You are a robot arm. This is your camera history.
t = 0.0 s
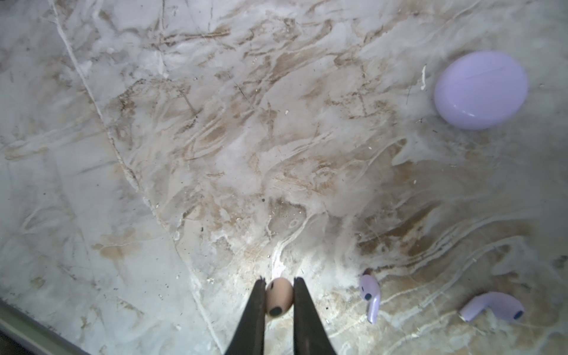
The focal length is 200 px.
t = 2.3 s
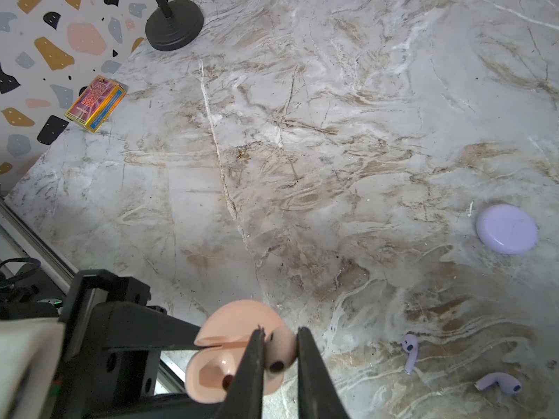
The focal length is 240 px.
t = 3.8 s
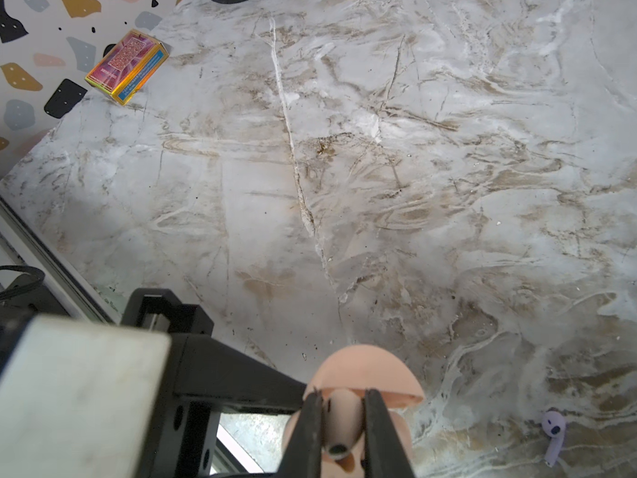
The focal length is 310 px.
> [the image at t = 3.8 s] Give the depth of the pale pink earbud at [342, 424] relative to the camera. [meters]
0.094 meters
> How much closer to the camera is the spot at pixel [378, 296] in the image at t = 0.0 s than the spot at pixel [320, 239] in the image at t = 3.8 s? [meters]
0.149 meters
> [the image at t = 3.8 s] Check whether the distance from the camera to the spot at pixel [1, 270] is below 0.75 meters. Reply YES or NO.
YES
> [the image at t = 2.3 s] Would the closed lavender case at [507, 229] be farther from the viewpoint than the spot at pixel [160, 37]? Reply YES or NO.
NO
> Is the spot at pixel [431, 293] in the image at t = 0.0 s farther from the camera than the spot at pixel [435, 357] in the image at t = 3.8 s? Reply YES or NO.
NO
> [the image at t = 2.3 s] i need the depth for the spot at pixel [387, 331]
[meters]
0.241 meters
